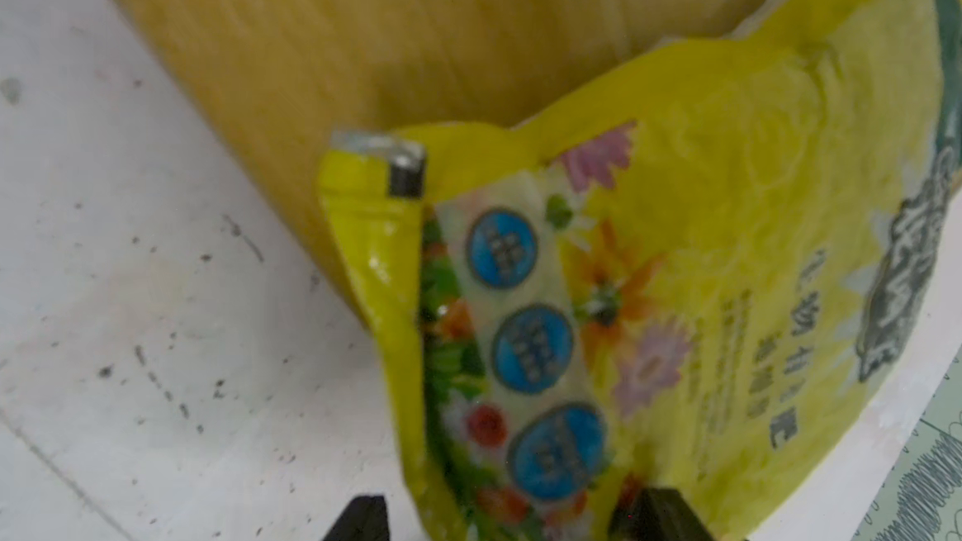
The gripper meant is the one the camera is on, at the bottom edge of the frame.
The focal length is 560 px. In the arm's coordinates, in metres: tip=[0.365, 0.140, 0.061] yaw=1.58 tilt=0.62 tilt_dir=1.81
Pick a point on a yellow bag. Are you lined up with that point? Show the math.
Yellow bag: at (709, 237)
Where the gripper would land, going straight down: (511, 522)
Gap right in the image: about 0.018 m
Gap up in the image: about 0.052 m
Image right, in the arm's axes = (cos(yaw), sin(yaw)) = (cos(1.58), sin(1.58)) = (-0.009, 1.000)
Image up, in the arm's axes = (-sin(yaw), cos(yaw)) = (-1.000, -0.009)
Move = gap right * image right + gap up * image up = 0.018 * (-0.009, 1.000) + 0.052 * (-1.000, -0.009) = (-0.052, 0.018) m
Goal = tip + move = (0.365, 0.140) + (-0.052, 0.018) = (0.313, 0.158) m
Length of the move = sqrt((-0.052)^2 + 0.018^2) = 0.055 m
Lined up (within 0.02 m)? 0.055 >= 0.02, so no
